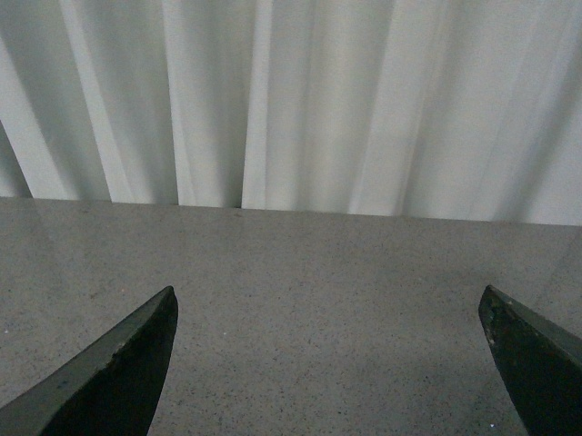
How far from the camera would you say the spot at pixel 197,335 is?
=> 432mm
between the spot at pixel 543,349 and the spot at pixel 340,322 which is further from camera
=> the spot at pixel 340,322
Distance of the spot at pixel 562,170 from camera < 300mm? (Y/N)
=> N
For this image, determine the depth of the spot at pixel 405,142.
=> 614mm
distance camera the spot at pixel 452,318
=> 465mm
Give me the direct distance from the spot at pixel 197,335 to the spot at pixel 340,322.
=> 176mm
